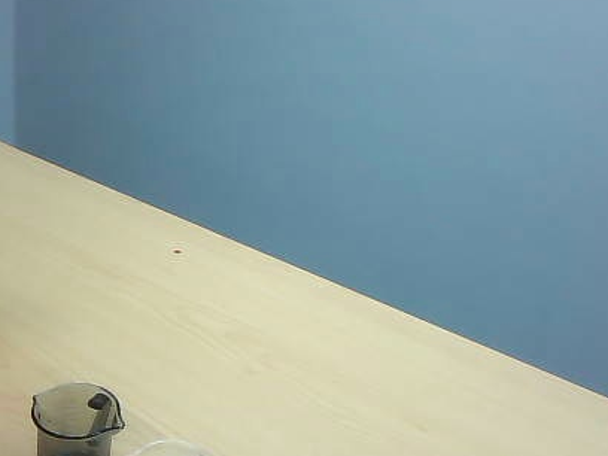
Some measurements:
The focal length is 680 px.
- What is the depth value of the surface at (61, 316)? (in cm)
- 66.3 centimeters
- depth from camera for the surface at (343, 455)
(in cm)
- 55.9 centimeters
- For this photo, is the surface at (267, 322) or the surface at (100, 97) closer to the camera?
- the surface at (267, 322)
